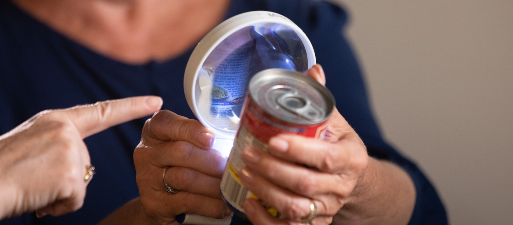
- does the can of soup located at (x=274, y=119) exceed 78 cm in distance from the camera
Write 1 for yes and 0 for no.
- 0
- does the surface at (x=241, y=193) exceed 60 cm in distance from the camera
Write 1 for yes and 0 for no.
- 0
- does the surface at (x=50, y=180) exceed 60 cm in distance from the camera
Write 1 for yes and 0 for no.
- 0
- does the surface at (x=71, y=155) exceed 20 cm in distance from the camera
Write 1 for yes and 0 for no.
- 1
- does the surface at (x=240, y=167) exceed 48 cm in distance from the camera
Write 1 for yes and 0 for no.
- 0
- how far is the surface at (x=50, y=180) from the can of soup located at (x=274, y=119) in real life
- 22.5 cm
